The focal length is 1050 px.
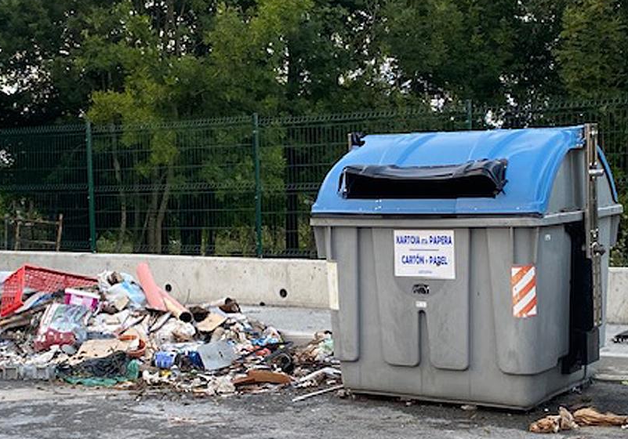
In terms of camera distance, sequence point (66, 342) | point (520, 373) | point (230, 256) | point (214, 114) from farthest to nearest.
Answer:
1. point (214, 114)
2. point (230, 256)
3. point (66, 342)
4. point (520, 373)

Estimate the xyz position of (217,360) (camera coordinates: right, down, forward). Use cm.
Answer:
(-85, 124, 924)

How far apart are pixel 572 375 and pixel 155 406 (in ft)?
10.4

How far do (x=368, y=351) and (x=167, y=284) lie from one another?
6.26m

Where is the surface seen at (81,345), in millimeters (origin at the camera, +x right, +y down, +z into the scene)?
(-2165, 1173, 9748)

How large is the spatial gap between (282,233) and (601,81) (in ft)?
29.7

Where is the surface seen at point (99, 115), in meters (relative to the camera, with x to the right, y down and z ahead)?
(-3.98, -1.93, 19.58)

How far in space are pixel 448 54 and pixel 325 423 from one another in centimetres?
1575

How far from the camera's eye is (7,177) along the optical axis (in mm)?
15705

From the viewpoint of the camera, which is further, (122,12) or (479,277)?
(122,12)

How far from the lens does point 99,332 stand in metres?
10.00

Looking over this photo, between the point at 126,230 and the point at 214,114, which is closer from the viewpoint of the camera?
the point at 126,230

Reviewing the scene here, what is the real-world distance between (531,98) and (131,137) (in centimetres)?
1057

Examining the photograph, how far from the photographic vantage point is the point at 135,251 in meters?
14.2

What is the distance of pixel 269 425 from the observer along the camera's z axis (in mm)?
7227

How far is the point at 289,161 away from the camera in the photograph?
41.4 ft

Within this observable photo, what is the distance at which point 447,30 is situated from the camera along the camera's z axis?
71.1 ft

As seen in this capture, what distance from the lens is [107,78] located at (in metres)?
22.4

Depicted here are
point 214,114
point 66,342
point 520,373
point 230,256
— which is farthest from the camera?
point 214,114

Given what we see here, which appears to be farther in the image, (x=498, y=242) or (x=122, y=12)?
(x=122, y=12)

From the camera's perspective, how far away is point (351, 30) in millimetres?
22971

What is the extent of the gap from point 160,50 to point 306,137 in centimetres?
812

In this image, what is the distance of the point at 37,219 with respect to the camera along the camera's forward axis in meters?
15.4
